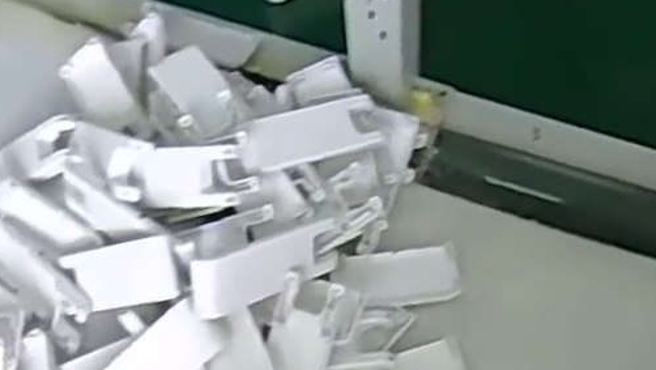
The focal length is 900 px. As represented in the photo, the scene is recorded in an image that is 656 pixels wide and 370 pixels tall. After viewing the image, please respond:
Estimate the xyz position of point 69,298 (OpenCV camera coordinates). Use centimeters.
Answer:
(-16.3, 7.2, 59.8)

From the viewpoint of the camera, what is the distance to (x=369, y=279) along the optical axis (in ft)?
1.992

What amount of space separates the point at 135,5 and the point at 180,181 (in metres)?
0.238

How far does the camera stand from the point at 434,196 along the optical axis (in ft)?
2.053

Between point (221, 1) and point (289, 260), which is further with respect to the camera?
point (221, 1)

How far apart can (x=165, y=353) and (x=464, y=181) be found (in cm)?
24.2

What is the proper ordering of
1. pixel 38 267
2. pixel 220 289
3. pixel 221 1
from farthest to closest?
pixel 221 1 → pixel 38 267 → pixel 220 289

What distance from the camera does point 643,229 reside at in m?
0.613

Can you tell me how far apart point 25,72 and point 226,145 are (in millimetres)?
252

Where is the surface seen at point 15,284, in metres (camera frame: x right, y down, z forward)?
(-0.207, 0.066, 0.627)

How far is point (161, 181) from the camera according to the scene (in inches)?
23.19

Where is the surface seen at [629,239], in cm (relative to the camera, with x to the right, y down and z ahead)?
(21.0, 3.9, 61.6)

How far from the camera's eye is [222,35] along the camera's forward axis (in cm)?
73.4

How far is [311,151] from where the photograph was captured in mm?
609

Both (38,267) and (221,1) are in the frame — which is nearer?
(38,267)

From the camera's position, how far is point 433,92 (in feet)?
2.285

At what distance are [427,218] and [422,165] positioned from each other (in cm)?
5.4

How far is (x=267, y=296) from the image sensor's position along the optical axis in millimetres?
562

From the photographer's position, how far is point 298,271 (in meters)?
0.570

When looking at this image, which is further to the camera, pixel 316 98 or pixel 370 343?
pixel 316 98

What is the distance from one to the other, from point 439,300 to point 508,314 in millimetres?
48

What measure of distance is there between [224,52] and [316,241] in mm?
213

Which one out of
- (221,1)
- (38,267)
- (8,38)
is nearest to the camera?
(38,267)
